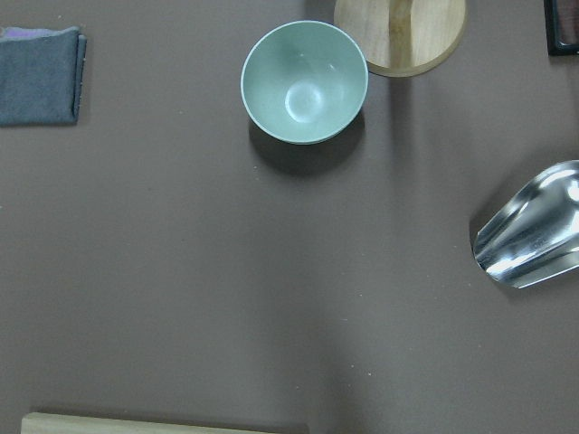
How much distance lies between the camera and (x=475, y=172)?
45.3cm

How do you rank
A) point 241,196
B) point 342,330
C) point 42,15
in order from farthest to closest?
point 42,15 > point 241,196 > point 342,330

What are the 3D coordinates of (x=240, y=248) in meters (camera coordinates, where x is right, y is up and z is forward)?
(-0.058, -0.037, 0.480)

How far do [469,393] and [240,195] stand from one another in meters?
0.324

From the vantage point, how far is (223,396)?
46.3cm

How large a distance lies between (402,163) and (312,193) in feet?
0.345

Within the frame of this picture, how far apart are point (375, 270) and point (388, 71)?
22.6 cm

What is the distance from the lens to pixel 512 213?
42.1cm

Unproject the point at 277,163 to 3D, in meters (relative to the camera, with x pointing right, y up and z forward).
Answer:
(-0.016, 0.061, 0.486)

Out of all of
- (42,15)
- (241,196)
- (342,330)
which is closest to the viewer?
(342,330)

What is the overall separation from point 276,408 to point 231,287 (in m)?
0.139

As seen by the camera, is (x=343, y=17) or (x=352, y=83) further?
(x=343, y=17)

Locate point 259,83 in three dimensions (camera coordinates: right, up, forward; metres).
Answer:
(-0.035, 0.146, 0.463)

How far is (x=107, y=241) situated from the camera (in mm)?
504

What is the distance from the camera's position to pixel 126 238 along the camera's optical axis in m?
0.501

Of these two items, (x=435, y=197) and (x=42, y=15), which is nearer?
(x=435, y=197)

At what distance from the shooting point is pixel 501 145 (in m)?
0.452

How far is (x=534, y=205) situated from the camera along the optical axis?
419mm

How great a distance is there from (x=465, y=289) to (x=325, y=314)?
0.150 meters

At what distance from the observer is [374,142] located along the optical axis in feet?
1.551

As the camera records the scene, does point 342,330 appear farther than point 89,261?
No

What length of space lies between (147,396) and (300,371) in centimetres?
17.9

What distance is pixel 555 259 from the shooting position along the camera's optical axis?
412mm
